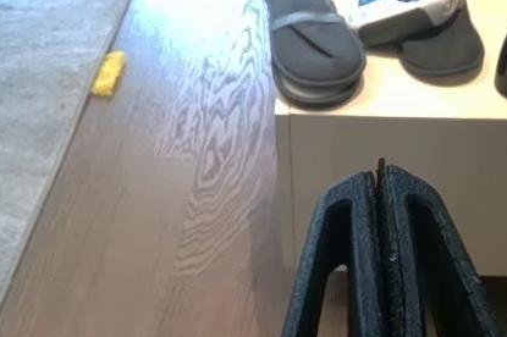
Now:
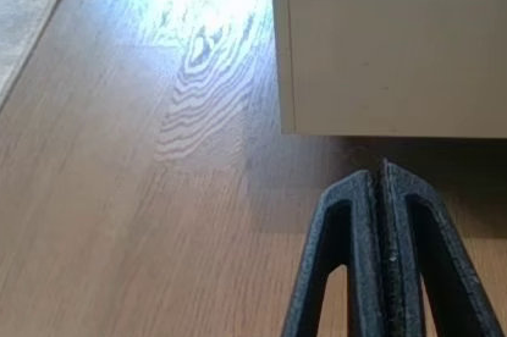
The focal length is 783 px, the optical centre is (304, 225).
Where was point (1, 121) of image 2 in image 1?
[39, 235]
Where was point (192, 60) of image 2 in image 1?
[204, 174]
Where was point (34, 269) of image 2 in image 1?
out of view
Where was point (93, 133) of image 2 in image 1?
[119, 248]
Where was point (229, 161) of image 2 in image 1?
[237, 278]
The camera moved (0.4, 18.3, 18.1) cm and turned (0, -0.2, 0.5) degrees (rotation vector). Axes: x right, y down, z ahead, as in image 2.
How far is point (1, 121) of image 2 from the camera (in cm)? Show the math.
Same point in image 1: (39, 235)
Lens distortion: small
Without the rotation = (39, 235) rotated by (0, 0.2, -0.5) degrees = (42, 237)
Disparity in y = 237 − 121 = 116 px
Pixels from centre = 237 − 225 = 12 px
Depth = (focal length × move down − pixels from centre × move ahead) / disparity = (783 × 18.3 − 12 × 18.1) / 116 = (14328.9 − 217.2) / 116 = 14111.7 / 116 = 121.7 cm
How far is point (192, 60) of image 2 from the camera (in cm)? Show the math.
Same point in image 1: (204, 174)
Lens distortion: small
Without the rotation = (204, 174) rotated by (0, 0.2, -0.5) degrees = (206, 175)
Disparity in y = 175 − 60 = 115 px
Pixels from centre = 175 − 225 = -50 px
Depth = (focal length × move down − pixels from centre × move ahead) / disparity = (783 × 18.3 − (-50) × 18.1) / 115 = (14328.9 − (-905)) / 115 = 15233.9 / 115 = 132.5 cm
